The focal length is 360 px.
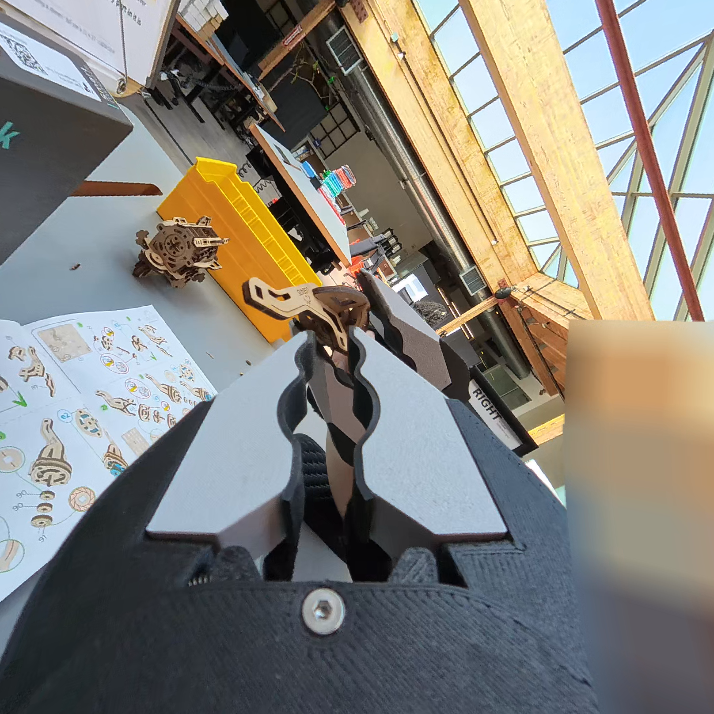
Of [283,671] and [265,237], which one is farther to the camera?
[265,237]

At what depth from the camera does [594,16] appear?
15.458ft

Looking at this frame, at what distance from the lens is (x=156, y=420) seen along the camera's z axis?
0.30 meters

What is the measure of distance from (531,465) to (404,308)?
14.604 ft

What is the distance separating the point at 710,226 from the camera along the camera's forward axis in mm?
5200

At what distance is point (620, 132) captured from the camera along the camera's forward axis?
522.9cm

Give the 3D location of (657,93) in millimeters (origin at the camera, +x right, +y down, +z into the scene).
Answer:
(4101, -3622, 5262)

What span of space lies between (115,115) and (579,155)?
5.11 m

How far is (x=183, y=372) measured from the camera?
0.37m

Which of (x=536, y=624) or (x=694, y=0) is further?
(x=694, y=0)

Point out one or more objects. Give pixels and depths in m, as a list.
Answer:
- yellow bin (240,224): 0.516 m
- bigger wooden sub-assembly (176,252): 0.396 m
- grey table (84,233): 0.354 m
- open instruction booklet (47,398): 0.216 m

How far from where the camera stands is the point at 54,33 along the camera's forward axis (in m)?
0.22

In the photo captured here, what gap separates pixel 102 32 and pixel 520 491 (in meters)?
0.39

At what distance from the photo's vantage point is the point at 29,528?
177mm

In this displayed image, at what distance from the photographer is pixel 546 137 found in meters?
4.00

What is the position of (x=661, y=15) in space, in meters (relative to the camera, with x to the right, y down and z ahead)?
(3.821, -4.320, 4.867)

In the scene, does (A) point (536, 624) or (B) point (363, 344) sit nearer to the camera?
(A) point (536, 624)

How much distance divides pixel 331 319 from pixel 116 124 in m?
0.14
